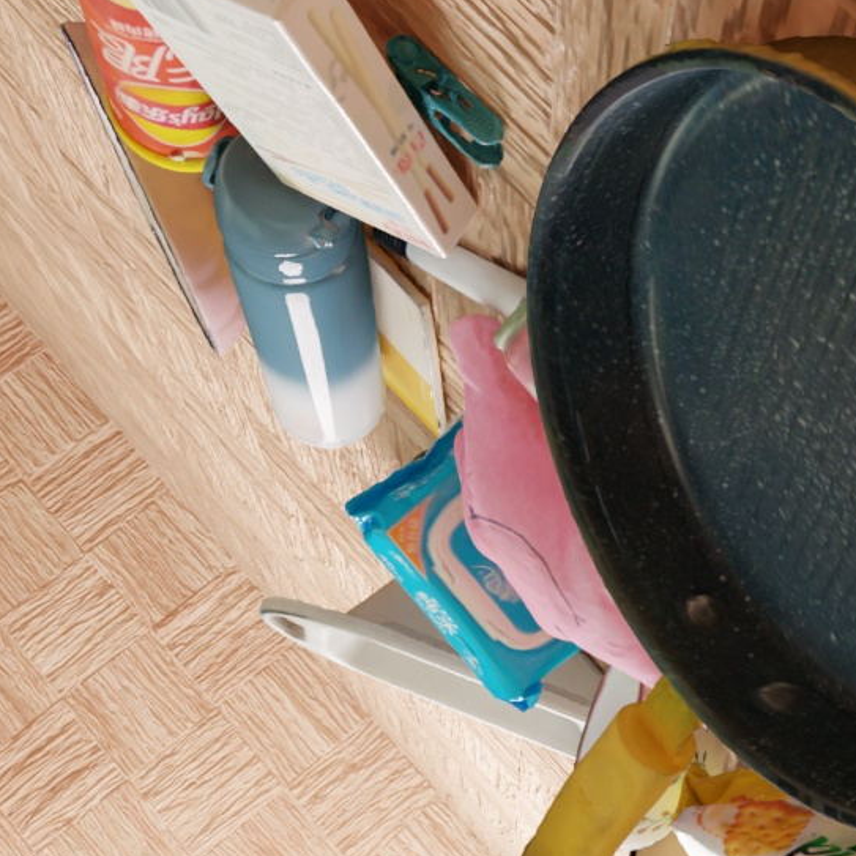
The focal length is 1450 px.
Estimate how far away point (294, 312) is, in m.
0.661
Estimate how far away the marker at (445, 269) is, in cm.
59.8
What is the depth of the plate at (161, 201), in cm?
81.0
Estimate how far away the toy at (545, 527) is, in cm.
61.8
